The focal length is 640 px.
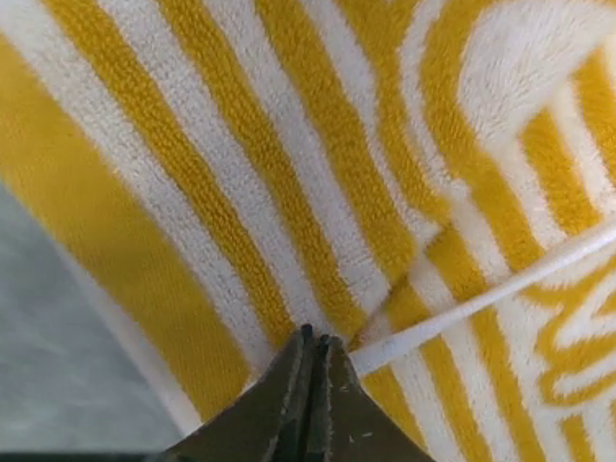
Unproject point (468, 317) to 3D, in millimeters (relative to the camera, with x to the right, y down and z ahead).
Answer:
(42, 23, 164)

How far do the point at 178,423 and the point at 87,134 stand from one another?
0.251ft

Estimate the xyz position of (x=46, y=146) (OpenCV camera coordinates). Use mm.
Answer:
(-54, -17, 136)

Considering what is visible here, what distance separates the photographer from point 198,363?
6.22 inches

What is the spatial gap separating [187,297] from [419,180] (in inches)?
2.40

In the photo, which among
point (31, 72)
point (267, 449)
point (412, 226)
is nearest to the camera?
point (267, 449)

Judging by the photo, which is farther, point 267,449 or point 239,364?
point 239,364

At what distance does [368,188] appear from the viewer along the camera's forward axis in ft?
0.49

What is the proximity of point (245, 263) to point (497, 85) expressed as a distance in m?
0.07

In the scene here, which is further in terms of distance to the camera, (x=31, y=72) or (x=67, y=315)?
(x=67, y=315)

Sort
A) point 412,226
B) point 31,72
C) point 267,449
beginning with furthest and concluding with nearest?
point 412,226, point 31,72, point 267,449

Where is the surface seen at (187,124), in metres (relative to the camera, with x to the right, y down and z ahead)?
(-0.025, -0.022, 0.138)

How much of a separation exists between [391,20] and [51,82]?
2.77 inches

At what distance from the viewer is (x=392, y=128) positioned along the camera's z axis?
0.14 metres

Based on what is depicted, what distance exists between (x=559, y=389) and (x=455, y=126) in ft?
0.28

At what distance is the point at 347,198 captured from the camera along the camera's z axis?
0.487 ft

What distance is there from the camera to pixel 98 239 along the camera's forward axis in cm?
14.4

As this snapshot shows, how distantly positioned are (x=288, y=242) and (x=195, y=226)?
0.85 inches

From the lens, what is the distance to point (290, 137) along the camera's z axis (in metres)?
0.14

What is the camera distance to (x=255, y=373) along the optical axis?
160 mm

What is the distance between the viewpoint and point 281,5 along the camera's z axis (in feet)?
0.44

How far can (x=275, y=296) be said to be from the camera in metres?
0.15

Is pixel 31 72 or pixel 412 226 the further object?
pixel 412 226
